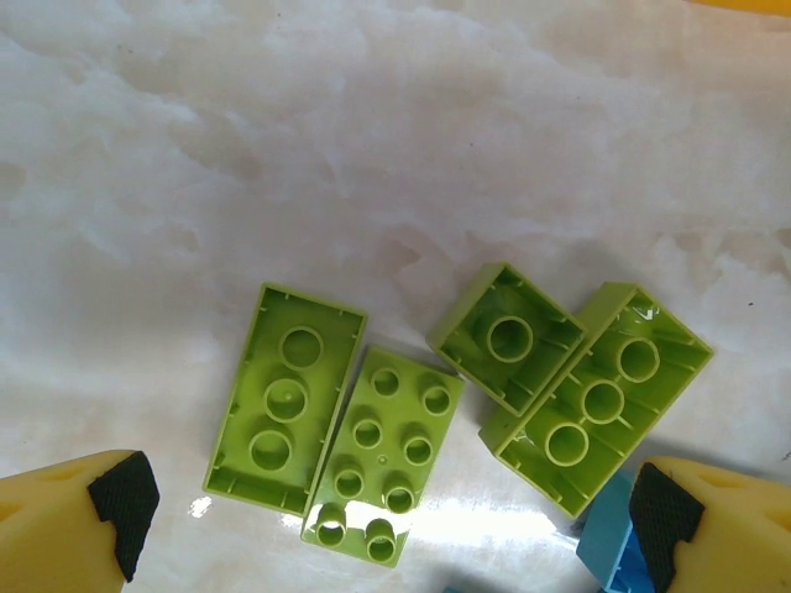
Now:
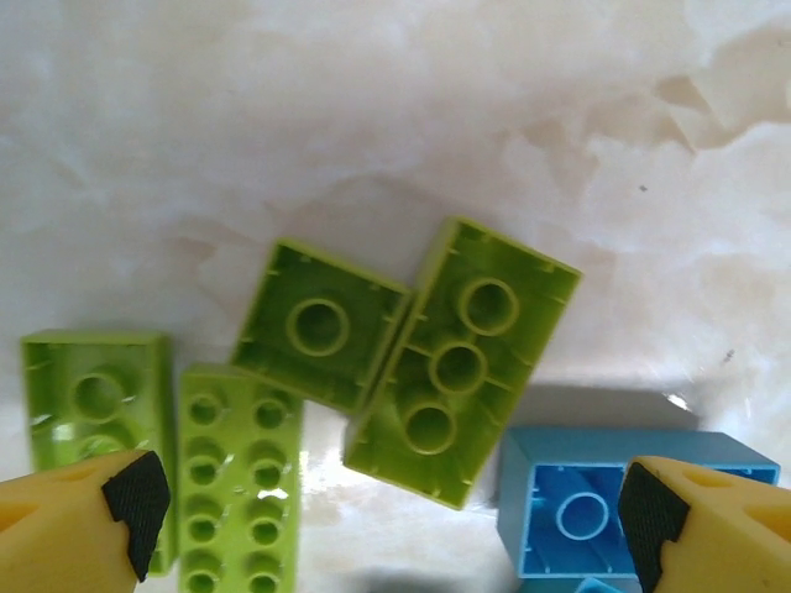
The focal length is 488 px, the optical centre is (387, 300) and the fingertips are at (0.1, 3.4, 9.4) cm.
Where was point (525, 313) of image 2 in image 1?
[660, 372]
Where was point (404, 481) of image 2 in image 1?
[537, 481]
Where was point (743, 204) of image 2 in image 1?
out of view
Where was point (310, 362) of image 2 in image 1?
[494, 365]
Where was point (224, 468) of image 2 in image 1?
[382, 437]
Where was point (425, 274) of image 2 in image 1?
[597, 321]
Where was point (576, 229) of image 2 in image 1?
[694, 320]
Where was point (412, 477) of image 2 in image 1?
[543, 480]
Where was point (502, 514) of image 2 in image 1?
[588, 539]
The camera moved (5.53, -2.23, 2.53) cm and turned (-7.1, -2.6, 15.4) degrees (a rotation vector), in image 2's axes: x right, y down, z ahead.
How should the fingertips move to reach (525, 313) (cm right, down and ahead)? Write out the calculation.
In image 1: (660, 372)
Lens distortion: small
Corrected for the turn = (660, 372) rotated by (7.1, 2.6, -15.4) degrees = (691, 233)
Parallax in x = 691 - 525 = 166 px
Pixels from centre = 691 - 387 = 304 px
Depth = (focal length × move right - pixels from centre × move ahead) / parallax = (488 × 5.53 - 304 × 2.53) / 166 = (2698.64 - 769.12) / 166 = 1929.52 / 166 = 11.6 cm
Right of the camera = (x - centre x) × depth / focal length = (525 - 387) × 11.6 / 488 = 3.3 cm
Down from the camera = (y - centre y) × depth / focal length = (313 - 300) × 11.6 / 488 = 0.3 cm
From the fingertips = (right, down, depth) - fingertips = (3.3, 0.3, 11.6) - (0.1, 3.4, 9.4) = (3.2, -3.1, 2.2) cm
Is that point where the fingertips would close? no
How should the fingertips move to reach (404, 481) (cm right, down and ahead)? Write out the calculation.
In image 1: (537, 481)
Lens distortion: small
Corrected for the turn = (537, 481) rotated by (7.1, 2.6, -15.4) degrees = (590, 370)
Parallax in x = 590 - 404 = 186 px
Pixels from centre = 590 - 387 = 203 px
Depth = (focal length × move right - pixels from centre × move ahead) / parallax = (488 × 5.53 - 203 × 2.53) / 186 = (2698.64 - 513.59) / 186 = 2185.05 / 186 = 11.7 cm
Right of the camera = (x - centre x) × depth / focal length = (404 - 387) × 11.7 / 488 = 0.4 cm
Down from the camera = (y - centre y) × depth / focal length = (481 - 300) × 11.7 / 488 = 4.3 cm
From the fingertips = (right, down, depth) - fingertips = (0.4, 4.3, 11.7) - (0.1, 3.4, 9.4) = (0.3, 0.9, 2.3) cm
Is that point where the fingertips would close? no
